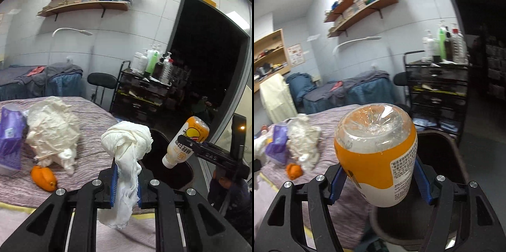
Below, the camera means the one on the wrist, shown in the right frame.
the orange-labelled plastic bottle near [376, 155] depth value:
6.2 centimetres
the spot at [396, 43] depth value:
98.1 centimetres
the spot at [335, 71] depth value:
202.8 centimetres
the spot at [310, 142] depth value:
28.9 centimetres
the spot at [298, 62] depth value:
213.1 centimetres
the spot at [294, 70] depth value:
211.1 centimetres
